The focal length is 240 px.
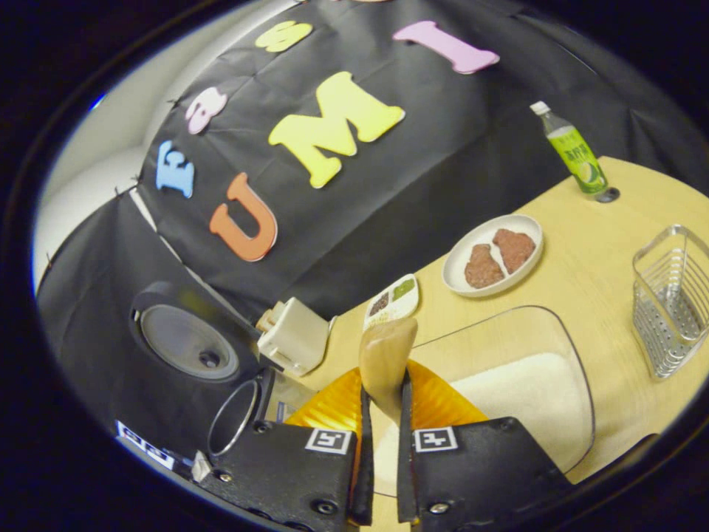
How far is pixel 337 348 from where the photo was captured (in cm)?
58.0

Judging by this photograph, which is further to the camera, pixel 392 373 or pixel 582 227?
pixel 582 227

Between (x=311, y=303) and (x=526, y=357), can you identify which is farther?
(x=311, y=303)

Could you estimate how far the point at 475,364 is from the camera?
254 millimetres

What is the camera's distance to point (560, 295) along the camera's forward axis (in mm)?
225

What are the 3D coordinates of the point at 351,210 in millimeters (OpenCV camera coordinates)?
(-10, -186, 676)

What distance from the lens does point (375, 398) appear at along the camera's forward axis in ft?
0.333

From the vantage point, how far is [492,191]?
531mm

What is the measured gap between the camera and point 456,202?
581 mm

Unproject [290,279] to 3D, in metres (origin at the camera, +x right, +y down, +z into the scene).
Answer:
(-0.236, 0.056, 0.845)

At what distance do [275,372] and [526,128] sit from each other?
0.838 meters

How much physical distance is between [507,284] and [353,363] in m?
0.360

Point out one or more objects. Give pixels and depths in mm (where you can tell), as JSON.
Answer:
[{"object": "wooden spoon", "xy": [385, 358], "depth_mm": 101}, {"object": "wire chopstick holder", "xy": [677, 299]}]

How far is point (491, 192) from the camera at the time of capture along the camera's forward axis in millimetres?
533

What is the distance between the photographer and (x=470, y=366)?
25.9 centimetres

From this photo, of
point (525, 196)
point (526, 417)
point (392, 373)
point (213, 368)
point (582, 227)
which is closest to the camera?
point (392, 373)

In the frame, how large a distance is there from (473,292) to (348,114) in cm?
62.3

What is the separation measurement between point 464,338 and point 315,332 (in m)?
0.438
